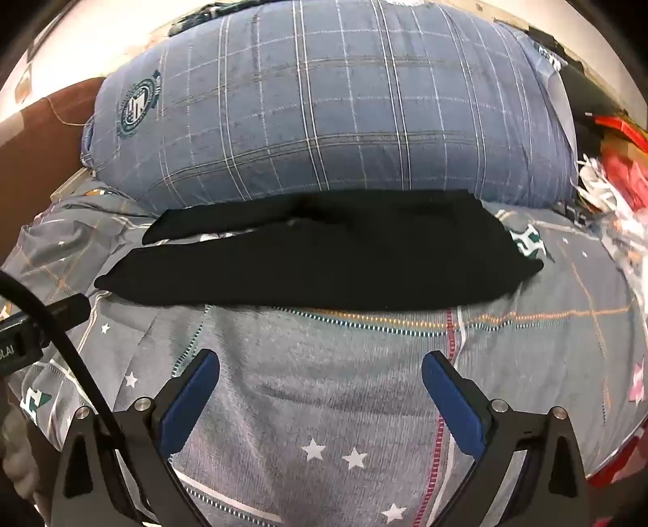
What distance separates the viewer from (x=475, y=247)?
24.2 cm

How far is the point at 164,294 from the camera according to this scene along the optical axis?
0.821ft

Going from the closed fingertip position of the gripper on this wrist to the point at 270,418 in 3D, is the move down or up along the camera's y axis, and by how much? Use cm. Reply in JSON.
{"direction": "down", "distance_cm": 6.6}

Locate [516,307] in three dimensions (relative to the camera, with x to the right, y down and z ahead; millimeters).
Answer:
(197, 29, 194)

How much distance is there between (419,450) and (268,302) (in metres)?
0.180

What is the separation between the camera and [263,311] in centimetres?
22.8

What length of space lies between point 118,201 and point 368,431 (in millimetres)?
635

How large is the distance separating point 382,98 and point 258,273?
13.96 inches

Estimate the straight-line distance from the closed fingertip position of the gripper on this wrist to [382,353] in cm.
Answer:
8.1

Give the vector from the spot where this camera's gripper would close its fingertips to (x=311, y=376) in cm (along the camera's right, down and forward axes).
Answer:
(-0.8, 3.9, 5.3)

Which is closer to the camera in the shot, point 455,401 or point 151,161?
point 455,401

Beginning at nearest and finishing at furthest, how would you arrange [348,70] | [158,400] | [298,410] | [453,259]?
[158,400] < [298,410] < [453,259] < [348,70]

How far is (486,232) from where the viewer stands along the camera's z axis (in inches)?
10.20

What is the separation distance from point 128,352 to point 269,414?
17.5cm

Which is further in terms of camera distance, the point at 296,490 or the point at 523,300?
the point at 523,300

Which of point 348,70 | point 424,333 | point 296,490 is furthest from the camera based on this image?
point 348,70

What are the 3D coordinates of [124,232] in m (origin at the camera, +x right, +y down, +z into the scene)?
(-0.422, -0.099, 0.408)

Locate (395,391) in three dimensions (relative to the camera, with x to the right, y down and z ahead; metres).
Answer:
(0.055, 0.084, 0.167)

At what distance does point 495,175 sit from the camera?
0.368 meters

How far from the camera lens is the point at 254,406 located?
0.167 m

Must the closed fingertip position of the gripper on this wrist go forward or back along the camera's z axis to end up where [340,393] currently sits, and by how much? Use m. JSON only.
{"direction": "forward", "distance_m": 0.042}

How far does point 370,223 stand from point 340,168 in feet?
0.592

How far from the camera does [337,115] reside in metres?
0.358

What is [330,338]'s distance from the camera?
0.668ft

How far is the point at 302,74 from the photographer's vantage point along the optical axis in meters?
0.326

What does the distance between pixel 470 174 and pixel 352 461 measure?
0.473 m

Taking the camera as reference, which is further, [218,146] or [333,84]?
[218,146]
